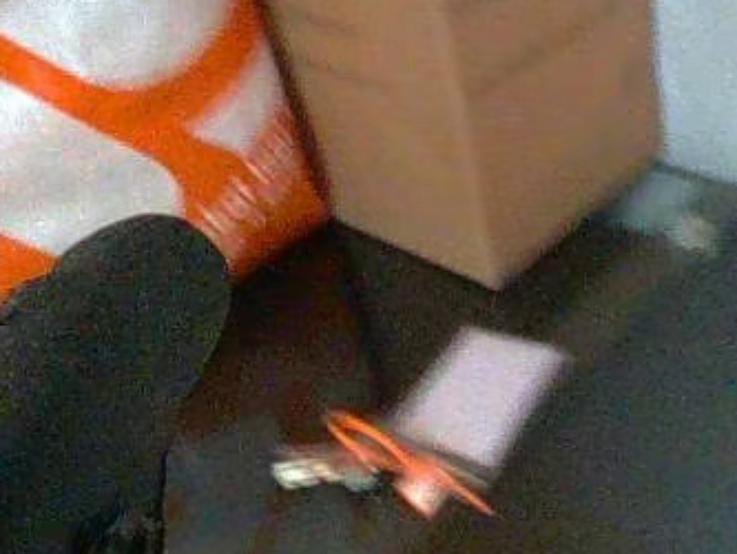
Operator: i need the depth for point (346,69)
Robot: 50.8 centimetres.
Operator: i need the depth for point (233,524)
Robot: 43.6 centimetres.
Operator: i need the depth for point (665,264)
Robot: 50.3 centimetres.
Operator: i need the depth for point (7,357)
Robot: 7.1 centimetres.
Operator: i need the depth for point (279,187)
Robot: 56.0 centimetres.
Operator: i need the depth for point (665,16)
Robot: 53.1 centimetres.
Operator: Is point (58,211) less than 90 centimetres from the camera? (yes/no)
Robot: Yes.
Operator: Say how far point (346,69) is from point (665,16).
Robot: 19.9 centimetres.
